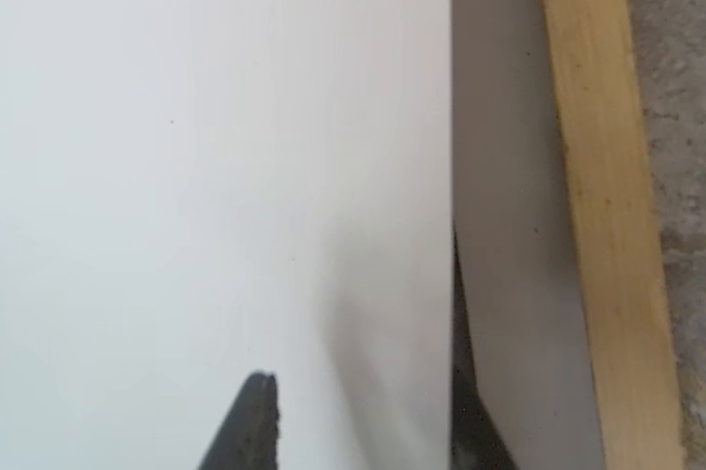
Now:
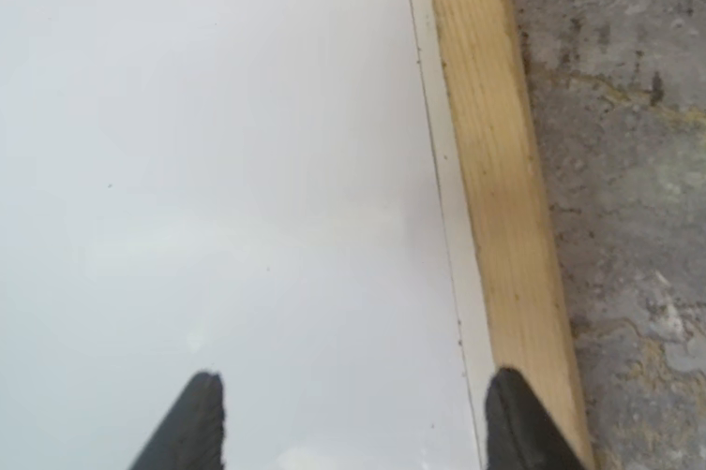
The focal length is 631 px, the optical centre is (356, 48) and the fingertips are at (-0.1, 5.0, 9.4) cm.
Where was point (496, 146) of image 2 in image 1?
[592, 37]
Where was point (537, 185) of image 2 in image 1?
[634, 86]
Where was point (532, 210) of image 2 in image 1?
[630, 111]
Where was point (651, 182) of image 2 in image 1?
out of view
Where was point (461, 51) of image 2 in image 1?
out of view
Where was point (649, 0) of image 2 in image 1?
out of view
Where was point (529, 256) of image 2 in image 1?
[624, 160]
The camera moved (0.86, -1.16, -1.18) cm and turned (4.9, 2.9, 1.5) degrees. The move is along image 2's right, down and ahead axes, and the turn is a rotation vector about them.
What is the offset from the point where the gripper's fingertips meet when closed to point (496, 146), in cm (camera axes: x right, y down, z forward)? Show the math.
In image 1: (592, 37)
Lens distortion: small, but non-square pixels can throw off triangulation
Estimated depth ≈ 13.0 cm
Right of the camera = (x − centre x) × depth / focal length = (496 − 356) × 13.0 / 631 = 2.9 cm
Down from the camera = (y − centre y) × depth / focal length = (146 − 48) × 13.0 / 631 = 2.0 cm
Offset = (right, down, depth) − fingertips = (2.9, 2.0, 13.0) − (-0.1, 5.0, 9.4) = (3.0, -3.0, 3.6) cm
Would closing now pinch that exact spot? no
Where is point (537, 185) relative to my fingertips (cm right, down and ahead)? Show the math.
In image 1: (634, 86)
Lens distortion: small
Without the rotation = (634, 86) rotated by (-4.9, -2.9, -1.5) degrees = (600, 132)
Shift in x = 600 − 537 = 63 px
Pixels from centre = 600 − 356 = 244 px
Depth = (focal length × move right − pixels from centre × move ahead) / shift = (631 × 0.86 − 244 × (-1.18)) / 63 = (542.66 − (-287.92)) / 63 = 830.58 / 63 = 13.2 cm
Right of the camera ≈ 3.8 cm
Down from the camera ≈ 2.7 cm
Offset = (right, down, depth) − fingertips = (3.8, 2.7, 13.2) − (-0.1, 5.0, 9.4) = (3.9, -2.3, 3.8) cm
Would closing now pinch that exact spot? no
